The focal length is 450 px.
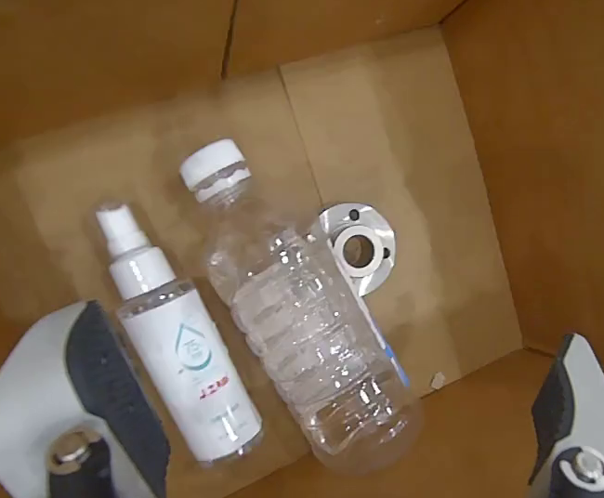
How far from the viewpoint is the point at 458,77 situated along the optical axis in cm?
28.3

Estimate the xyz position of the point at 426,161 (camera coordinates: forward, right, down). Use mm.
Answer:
(283, 78, -55)

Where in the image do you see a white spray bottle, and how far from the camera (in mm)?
(179, 340), 208 mm

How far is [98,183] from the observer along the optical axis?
0.238 m

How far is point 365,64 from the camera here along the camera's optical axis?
273 mm

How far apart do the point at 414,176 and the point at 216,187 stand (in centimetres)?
13.1

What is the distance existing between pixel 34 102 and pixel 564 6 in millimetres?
234

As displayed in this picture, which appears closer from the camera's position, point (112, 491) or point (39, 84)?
point (112, 491)

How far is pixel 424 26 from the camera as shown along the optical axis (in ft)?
0.912

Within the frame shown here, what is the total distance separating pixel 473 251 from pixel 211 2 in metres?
0.208

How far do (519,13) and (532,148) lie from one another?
0.218ft

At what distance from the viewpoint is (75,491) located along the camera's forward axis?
69 millimetres

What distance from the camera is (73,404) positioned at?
0.081m

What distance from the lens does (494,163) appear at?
0.897 ft

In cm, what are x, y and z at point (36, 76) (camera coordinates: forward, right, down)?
(17.7, -9.8, -6.3)

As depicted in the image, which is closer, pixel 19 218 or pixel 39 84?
pixel 39 84

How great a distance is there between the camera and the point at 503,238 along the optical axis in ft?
0.927

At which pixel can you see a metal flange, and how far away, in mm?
(359, 250), 255 mm

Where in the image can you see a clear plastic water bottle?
[308,340]

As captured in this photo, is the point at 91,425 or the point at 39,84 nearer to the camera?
the point at 91,425
